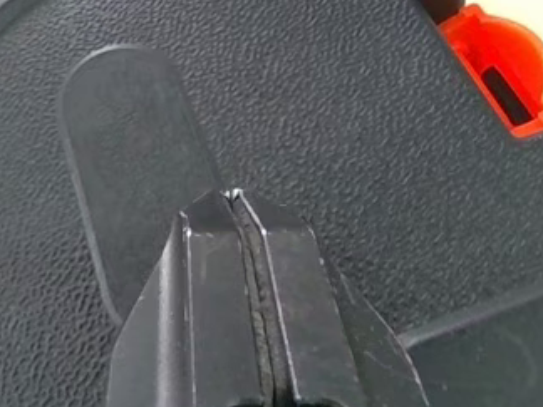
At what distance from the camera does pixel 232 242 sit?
0.073m

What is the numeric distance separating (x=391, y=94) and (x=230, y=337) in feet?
0.235

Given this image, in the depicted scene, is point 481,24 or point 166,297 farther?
point 481,24

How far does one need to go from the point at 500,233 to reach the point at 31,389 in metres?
0.078

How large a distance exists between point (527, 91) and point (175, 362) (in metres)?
0.096

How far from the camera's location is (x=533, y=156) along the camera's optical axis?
0.114m

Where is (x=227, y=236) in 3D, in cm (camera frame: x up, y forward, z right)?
(-0.4, 7.4, -0.5)

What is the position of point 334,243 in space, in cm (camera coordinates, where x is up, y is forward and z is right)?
(-0.6, 10.9, 1.0)

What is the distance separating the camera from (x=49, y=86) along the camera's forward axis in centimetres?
13.1

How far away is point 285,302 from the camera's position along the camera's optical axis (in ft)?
0.219

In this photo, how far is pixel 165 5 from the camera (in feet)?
0.449

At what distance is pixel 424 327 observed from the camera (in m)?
0.101

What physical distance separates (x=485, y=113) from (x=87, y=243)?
0.235 feet

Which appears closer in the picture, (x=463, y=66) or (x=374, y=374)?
(x=374, y=374)

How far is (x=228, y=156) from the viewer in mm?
118

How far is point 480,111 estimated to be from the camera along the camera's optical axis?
11.8 centimetres
